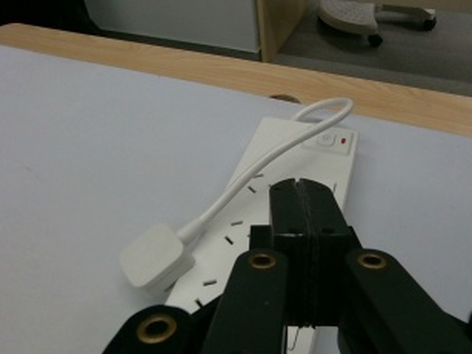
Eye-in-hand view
required jaw opening for the chunky white plug at (157, 260) = 4 cm
the chunky white plug at (157, 260) or the power strip in front = the chunky white plug
